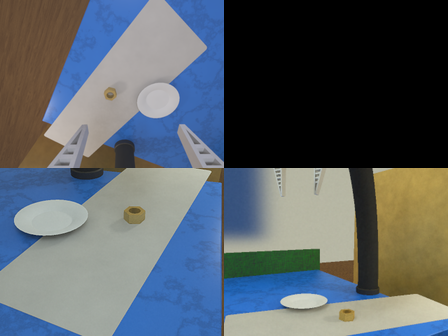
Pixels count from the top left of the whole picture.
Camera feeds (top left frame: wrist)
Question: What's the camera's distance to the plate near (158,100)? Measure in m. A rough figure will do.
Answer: 0.47

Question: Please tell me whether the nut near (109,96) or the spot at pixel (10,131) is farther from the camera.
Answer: spot at pixel (10,131)

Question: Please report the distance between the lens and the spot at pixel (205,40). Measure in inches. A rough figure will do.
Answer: 15

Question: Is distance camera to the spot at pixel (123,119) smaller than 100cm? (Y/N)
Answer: Y

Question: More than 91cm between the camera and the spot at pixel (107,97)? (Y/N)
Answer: N

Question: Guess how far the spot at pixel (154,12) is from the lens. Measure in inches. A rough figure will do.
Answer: 14

